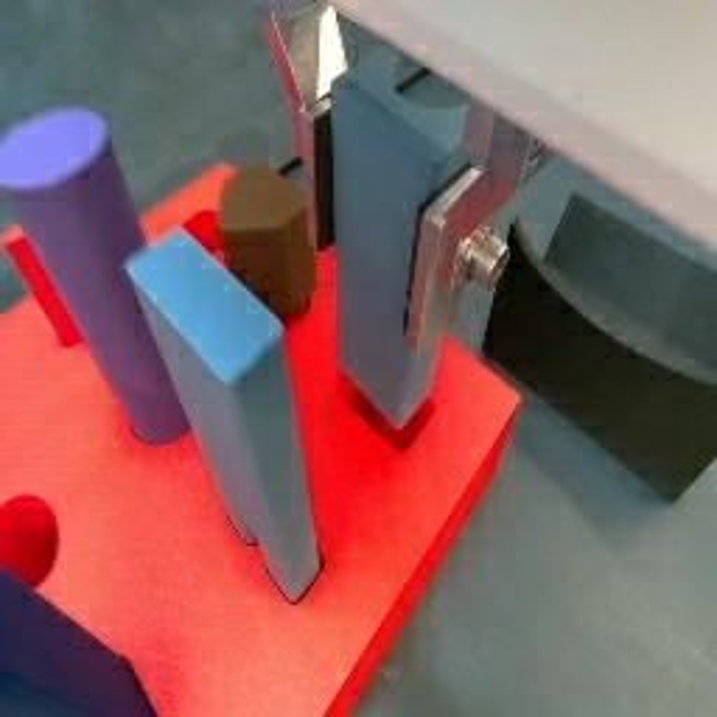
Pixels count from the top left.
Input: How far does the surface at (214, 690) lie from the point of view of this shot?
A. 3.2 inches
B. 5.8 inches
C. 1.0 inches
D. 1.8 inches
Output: B. 5.8 inches
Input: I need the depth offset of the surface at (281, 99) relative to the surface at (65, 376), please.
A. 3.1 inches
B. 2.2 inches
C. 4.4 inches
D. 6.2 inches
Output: D. 6.2 inches
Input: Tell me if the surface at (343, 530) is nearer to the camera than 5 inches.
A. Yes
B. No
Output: B. No
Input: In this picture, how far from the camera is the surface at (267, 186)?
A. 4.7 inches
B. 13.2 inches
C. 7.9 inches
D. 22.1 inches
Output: C. 7.9 inches
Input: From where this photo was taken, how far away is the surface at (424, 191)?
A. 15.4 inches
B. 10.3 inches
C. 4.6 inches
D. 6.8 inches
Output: C. 4.6 inches
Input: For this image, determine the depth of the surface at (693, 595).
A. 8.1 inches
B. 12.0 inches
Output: A. 8.1 inches
